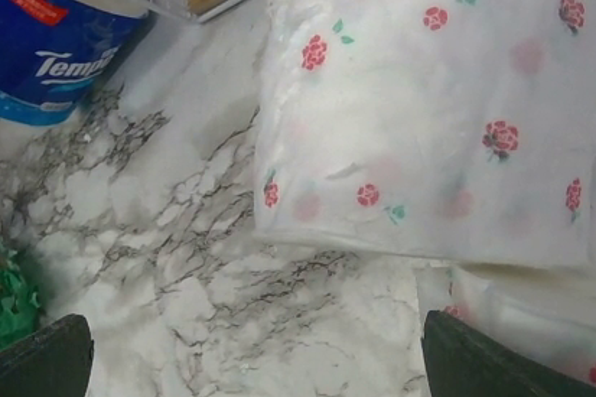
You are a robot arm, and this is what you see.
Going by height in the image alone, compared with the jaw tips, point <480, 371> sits lower.
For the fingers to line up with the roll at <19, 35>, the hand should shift 13.7 centimeters to the left.
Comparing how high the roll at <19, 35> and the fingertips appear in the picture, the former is higher.
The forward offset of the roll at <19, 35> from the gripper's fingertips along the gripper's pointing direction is 21.4 centimeters.
